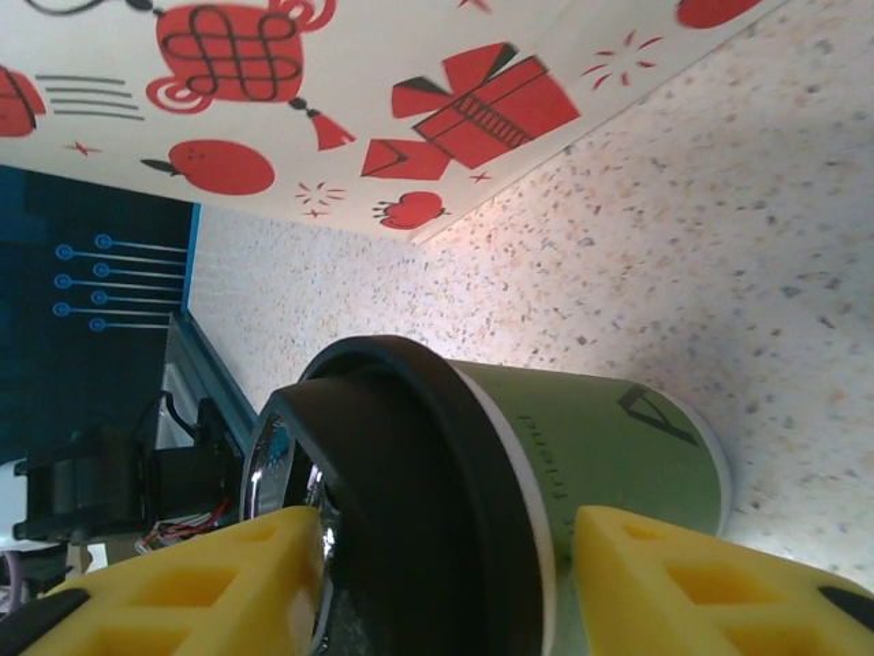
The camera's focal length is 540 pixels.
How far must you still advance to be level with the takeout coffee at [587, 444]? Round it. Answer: 2 centimetres.
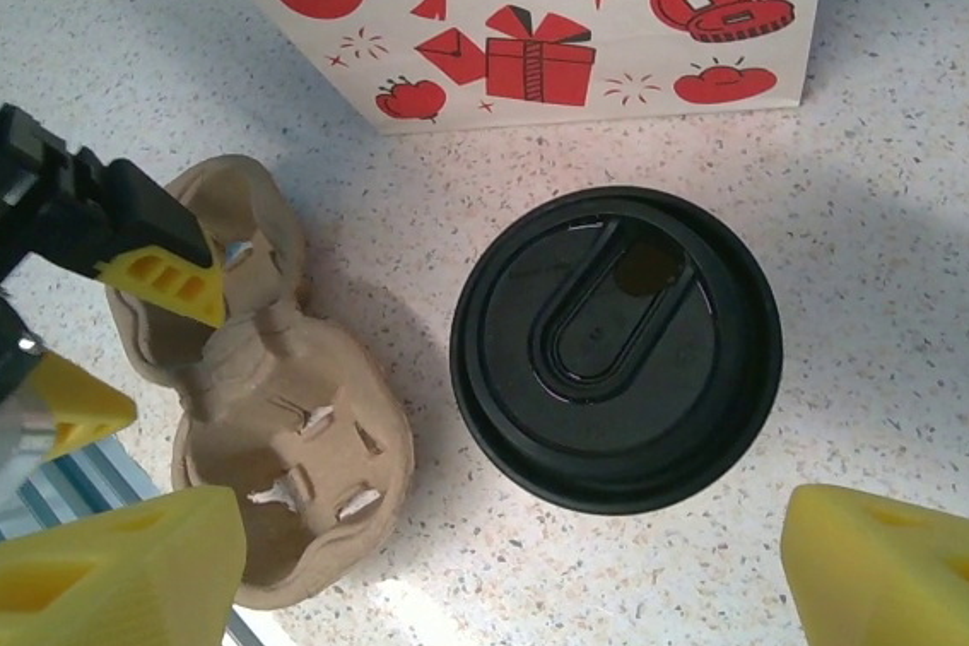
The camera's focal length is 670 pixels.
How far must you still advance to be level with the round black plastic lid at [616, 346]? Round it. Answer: 8 centimetres.
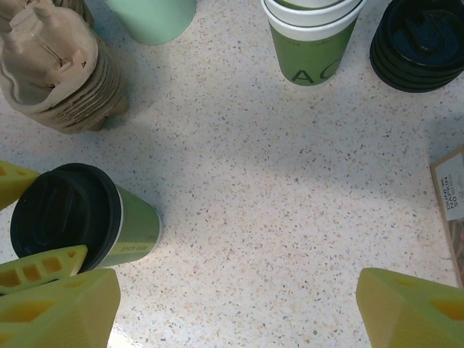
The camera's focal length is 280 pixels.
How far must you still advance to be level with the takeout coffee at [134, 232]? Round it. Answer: 12 centimetres.
